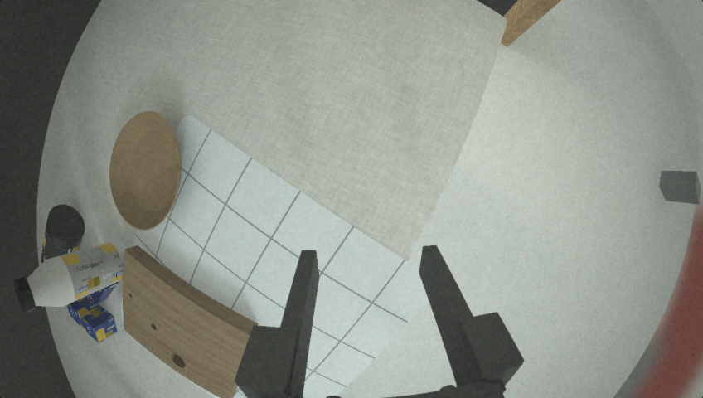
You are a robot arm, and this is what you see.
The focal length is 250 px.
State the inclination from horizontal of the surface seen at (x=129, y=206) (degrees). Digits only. 50
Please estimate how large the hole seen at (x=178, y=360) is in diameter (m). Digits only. 0.020
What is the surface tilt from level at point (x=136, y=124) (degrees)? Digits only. 53
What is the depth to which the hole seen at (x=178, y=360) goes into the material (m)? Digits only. 0.012
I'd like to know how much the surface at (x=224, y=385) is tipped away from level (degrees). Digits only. 0
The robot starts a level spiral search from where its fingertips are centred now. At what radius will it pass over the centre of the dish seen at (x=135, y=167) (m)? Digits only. 0.222
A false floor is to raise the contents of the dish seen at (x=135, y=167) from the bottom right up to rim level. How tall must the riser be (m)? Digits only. 0.019
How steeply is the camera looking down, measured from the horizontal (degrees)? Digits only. 86
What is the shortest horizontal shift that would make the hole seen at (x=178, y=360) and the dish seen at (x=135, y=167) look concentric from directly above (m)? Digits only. 0.208
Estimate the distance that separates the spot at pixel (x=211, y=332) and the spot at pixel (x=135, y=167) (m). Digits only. 0.187
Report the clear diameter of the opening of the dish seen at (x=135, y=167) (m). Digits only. 0.111
